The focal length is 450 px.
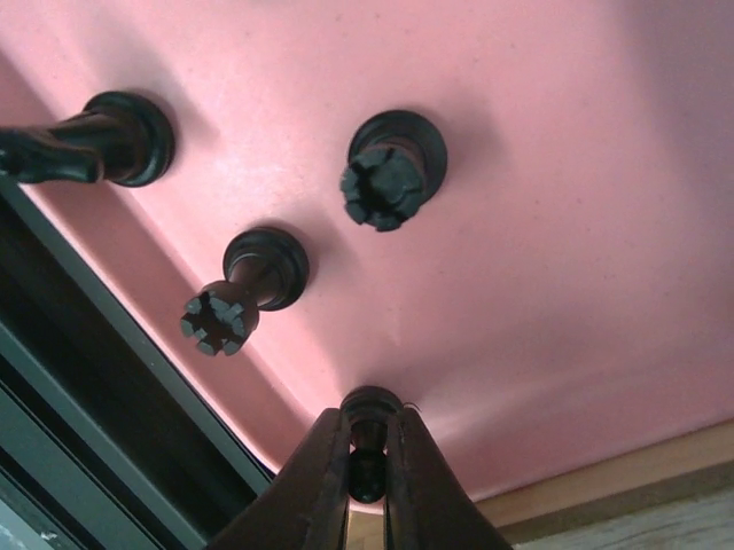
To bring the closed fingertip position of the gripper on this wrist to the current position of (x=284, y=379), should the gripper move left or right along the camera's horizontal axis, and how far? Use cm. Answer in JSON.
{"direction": "left", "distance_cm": 2.0}

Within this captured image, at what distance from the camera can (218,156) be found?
8.7 centimetres

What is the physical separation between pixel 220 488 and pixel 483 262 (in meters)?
0.12

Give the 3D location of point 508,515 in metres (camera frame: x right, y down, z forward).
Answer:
(0.028, 0.048, 0.089)

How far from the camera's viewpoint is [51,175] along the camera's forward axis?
66 mm

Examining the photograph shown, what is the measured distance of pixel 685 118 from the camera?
7.2 cm

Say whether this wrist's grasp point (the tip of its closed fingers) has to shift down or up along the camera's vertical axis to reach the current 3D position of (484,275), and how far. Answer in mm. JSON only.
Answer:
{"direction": "up", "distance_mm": 34}

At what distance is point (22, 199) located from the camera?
0.404 feet

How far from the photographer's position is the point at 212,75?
0.267 ft

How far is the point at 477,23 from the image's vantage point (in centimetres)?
7.2

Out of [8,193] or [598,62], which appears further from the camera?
[8,193]

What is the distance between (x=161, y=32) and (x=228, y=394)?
7.2cm

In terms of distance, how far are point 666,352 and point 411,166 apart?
68 mm

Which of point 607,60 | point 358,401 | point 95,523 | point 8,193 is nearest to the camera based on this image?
point 607,60

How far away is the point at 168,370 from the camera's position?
0.14 m

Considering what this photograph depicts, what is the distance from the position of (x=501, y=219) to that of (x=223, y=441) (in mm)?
119

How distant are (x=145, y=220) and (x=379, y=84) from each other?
56 millimetres

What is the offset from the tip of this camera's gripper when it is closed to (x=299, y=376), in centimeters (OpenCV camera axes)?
(-1.7, -1.0, 0.9)

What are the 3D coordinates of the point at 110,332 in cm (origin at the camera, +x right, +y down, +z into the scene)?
(-7.8, 1.8, 13.5)

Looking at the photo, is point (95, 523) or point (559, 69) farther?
point (95, 523)

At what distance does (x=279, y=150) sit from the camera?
0.09 metres

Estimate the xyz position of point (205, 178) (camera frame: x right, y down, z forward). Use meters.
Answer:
(-0.032, -0.019, 0.089)

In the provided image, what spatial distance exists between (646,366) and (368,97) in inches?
2.96

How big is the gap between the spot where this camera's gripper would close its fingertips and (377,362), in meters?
0.01

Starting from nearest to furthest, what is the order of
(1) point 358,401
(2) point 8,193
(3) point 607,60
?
(3) point 607,60
(1) point 358,401
(2) point 8,193

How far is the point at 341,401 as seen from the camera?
106mm
